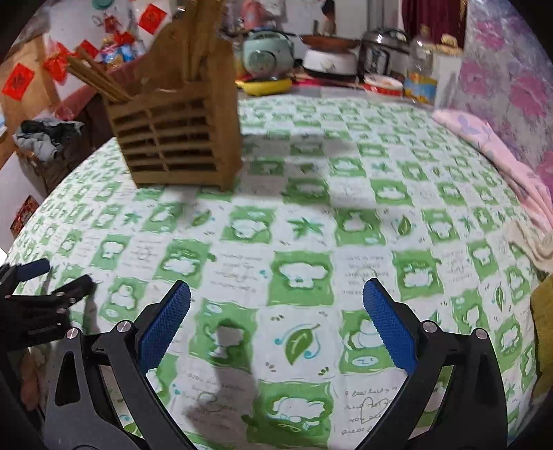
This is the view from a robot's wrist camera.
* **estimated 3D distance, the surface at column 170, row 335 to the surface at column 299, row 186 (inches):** 7.0
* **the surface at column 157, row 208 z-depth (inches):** 8.1
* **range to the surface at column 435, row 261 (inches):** 5.5
